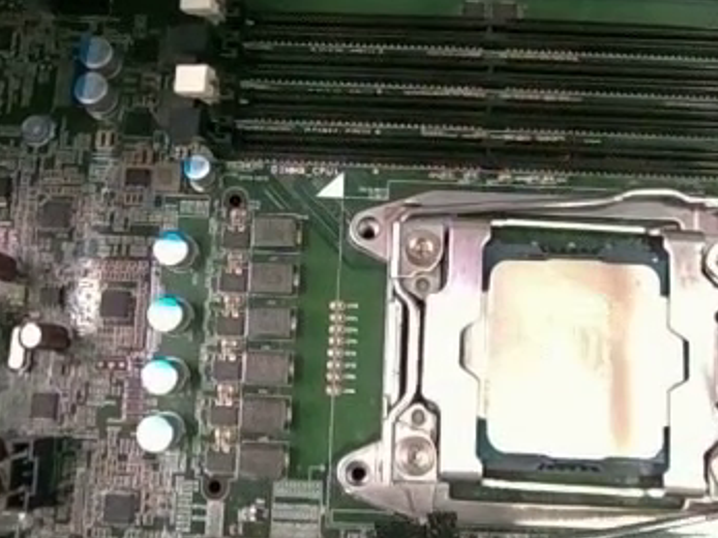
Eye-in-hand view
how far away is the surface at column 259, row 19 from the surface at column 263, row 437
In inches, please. about 3.9in
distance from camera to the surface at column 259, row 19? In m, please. about 0.197m
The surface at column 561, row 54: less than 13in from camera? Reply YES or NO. YES
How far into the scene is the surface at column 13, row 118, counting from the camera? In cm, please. about 20.0cm
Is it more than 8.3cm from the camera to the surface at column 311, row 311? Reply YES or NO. YES
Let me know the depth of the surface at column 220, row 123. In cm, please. about 18.4cm
